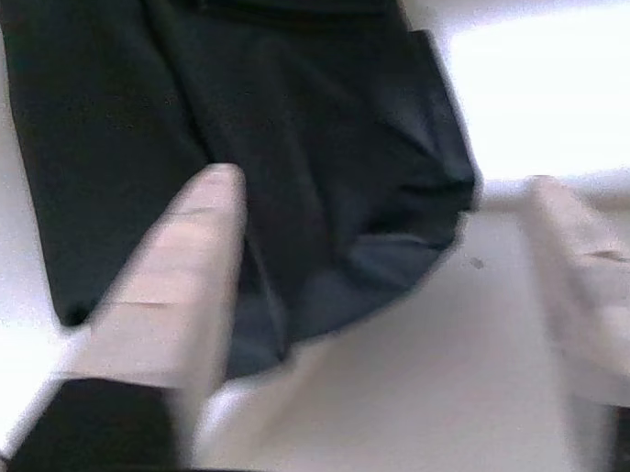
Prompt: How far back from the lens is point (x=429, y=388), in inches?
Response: 17.2 in.

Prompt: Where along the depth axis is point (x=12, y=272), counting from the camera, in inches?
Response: 12.5 in.

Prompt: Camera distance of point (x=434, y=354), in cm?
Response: 46.6 cm.

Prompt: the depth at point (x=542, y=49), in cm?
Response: 54.8 cm.

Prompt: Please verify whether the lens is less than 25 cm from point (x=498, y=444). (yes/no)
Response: No.

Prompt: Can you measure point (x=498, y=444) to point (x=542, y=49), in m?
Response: 0.368 m.

